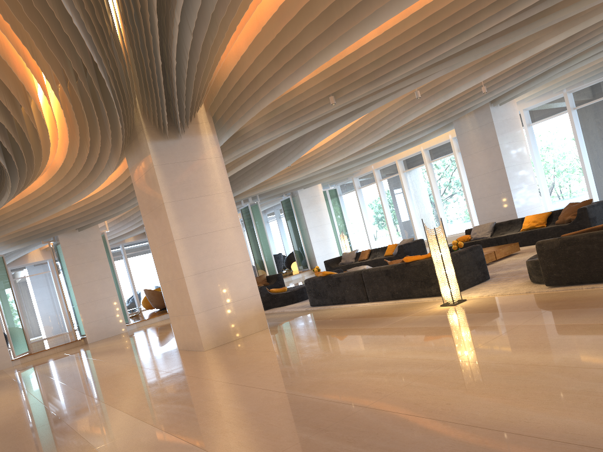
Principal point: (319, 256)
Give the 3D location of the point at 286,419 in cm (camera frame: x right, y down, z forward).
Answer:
(-25, 126, 402)

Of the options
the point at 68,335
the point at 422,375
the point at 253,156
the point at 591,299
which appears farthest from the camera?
the point at 68,335

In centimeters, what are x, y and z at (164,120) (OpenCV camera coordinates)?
(-239, -210, 807)

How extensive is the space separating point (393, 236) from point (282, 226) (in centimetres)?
843

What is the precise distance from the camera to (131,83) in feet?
25.7

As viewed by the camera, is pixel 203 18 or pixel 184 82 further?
pixel 184 82

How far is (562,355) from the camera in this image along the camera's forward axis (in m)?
3.80

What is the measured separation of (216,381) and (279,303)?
237 inches

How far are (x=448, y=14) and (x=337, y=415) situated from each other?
574cm

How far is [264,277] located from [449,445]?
1425cm

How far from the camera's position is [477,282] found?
7.81 metres

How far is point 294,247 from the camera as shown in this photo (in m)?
22.4

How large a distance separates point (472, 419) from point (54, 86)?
657 cm

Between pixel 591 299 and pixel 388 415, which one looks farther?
pixel 591 299

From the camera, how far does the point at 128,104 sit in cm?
796

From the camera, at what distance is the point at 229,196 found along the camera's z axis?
9134 mm

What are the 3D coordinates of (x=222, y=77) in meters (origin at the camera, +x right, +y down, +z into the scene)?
(-1.44, -2.66, 7.78)

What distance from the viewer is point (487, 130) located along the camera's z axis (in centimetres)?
1393

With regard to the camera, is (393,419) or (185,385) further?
(185,385)

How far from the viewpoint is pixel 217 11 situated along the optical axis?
5485 millimetres

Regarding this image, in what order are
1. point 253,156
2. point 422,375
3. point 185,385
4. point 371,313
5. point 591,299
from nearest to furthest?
point 422,375, point 591,299, point 185,385, point 371,313, point 253,156

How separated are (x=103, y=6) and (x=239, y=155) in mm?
6377

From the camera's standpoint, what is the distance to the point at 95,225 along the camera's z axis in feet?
52.7
